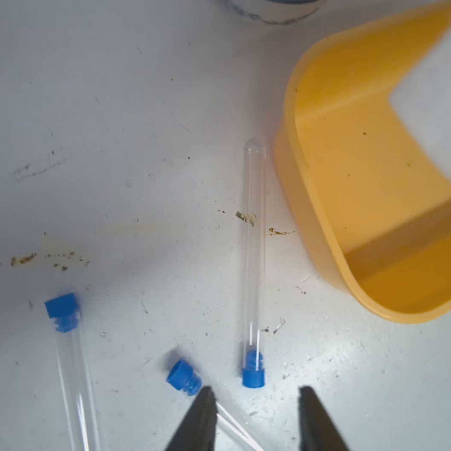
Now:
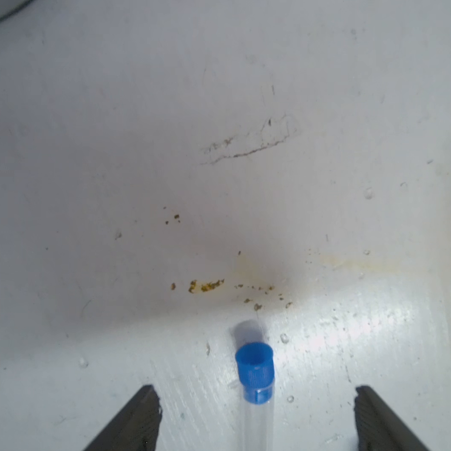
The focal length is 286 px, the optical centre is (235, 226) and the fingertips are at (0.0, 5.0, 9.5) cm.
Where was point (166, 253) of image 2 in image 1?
out of view
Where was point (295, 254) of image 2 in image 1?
[85, 228]
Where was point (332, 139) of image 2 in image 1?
[96, 156]
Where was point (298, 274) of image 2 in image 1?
[90, 241]
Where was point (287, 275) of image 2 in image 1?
[82, 243]
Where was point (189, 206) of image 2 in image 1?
[5, 209]
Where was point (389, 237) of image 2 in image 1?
[150, 208]
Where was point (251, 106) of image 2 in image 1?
[37, 145]
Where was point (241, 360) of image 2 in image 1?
[51, 304]
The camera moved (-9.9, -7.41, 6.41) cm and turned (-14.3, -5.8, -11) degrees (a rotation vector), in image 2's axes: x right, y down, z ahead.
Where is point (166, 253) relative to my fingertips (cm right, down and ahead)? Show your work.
In image 1: out of view, so can't triangulate
Estimated depth ≈ 12.0 cm
Right of the camera = (x - centre x) · depth / focal length = (166 - 235) · 12.0 / 286 = -2.9 cm
Down from the camera = (y - centre y) · depth / focal length = (253 - 226) · 12.0 / 286 = 1.1 cm
Offset = (right, down, depth) - fingertips = (-2.9, 1.1, 12.0) - (0.0, 5.0, 9.5) = (-2.9, -3.9, 2.5) cm
Between the fingers? no
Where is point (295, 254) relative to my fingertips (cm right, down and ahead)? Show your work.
In image 1: (85, 228)
Lens distortion: small
With the camera's turn undone = (85, 228) rotated by (14.3, 5.8, 11) degrees = (124, 131)
Shift in x = 124 - 295 = -171 px
Pixels from centre = 124 - 235 = -111 px
Depth = (focal length · move right - pixels from centre · move ahead) / shift = (286 · (-9.9) - (-111) · 6.41) / (-171) = (-2831.4 - (-711.51)) / (-171) = -2119.89 / (-171) = 12.4 cm
Right of the camera = (x - centre x) · depth / focal length = (295 - 235) · 12.4 / 286 = 2.6 cm
Down from the camera = (y - centre y) · depth / focal length = (254 - 226) · 12.4 / 286 = 1.2 cm
Offset = (right, down, depth) - fingertips = (2.6, 1.2, 12.4) - (0.0, 5.0, 9.5) = (2.6, -3.8, 2.9) cm
Between the fingers? no
